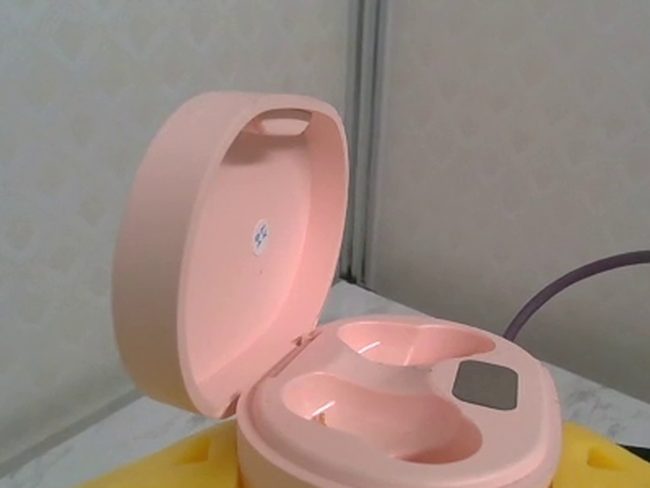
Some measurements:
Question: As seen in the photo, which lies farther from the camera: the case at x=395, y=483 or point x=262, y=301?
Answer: point x=262, y=301

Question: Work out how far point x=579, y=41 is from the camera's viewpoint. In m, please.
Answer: 0.639

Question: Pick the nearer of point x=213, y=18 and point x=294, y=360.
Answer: point x=294, y=360

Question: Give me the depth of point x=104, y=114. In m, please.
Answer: 0.552

